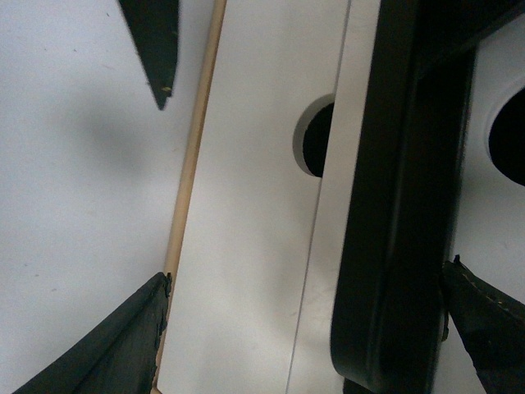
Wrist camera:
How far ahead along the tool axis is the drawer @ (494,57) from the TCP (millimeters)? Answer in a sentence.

The forward distance from the fingertips along the gripper's axis to the drawer @ (494,57) is 42 millimeters.

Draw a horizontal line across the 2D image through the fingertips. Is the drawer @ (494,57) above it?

Yes.

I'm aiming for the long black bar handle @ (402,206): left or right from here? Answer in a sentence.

Relative to the gripper, the long black bar handle @ (402,206) is on the right.

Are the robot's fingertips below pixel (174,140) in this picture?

Yes.

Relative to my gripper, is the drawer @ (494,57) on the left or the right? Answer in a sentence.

To reach the drawer @ (494,57), the hand has to go right.

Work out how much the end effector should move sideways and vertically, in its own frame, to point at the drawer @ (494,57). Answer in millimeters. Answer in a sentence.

The alignment correction needed for the drawer @ (494,57) in the tool frame is 69 millimeters to the right and 57 millimeters up.

